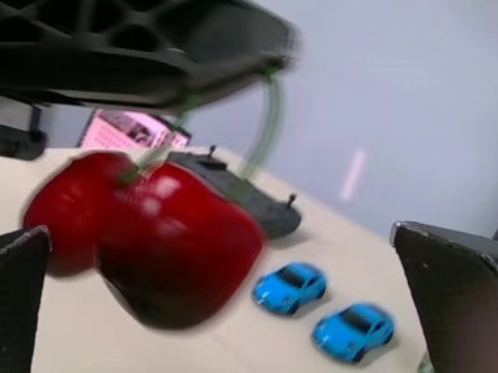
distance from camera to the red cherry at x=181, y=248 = 90 mm
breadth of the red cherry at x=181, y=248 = 27 mm
